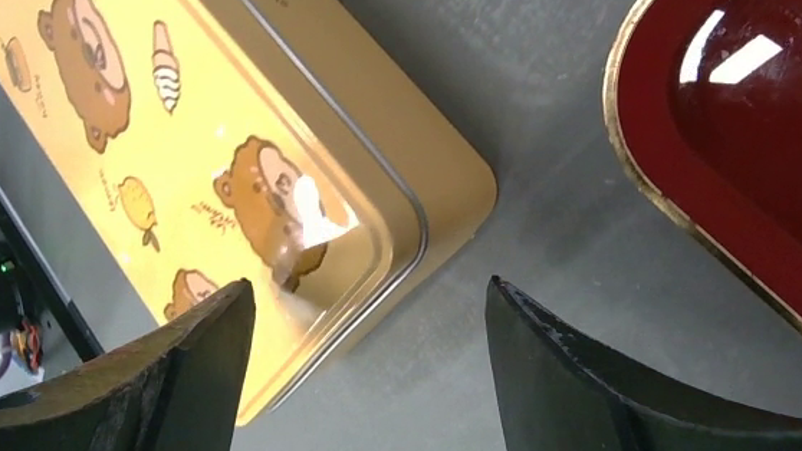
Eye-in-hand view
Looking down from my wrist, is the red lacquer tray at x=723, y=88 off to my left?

no

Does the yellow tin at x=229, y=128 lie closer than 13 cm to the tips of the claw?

yes

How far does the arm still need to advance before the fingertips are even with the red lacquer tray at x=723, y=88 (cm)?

1.8 cm

